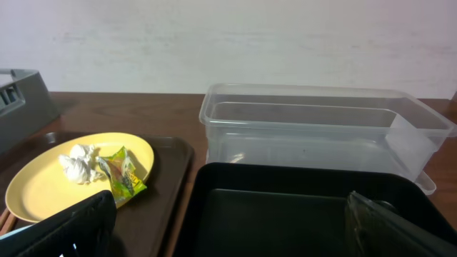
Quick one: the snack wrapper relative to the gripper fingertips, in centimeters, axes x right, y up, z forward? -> (-16.3, -2.0, 24.9)
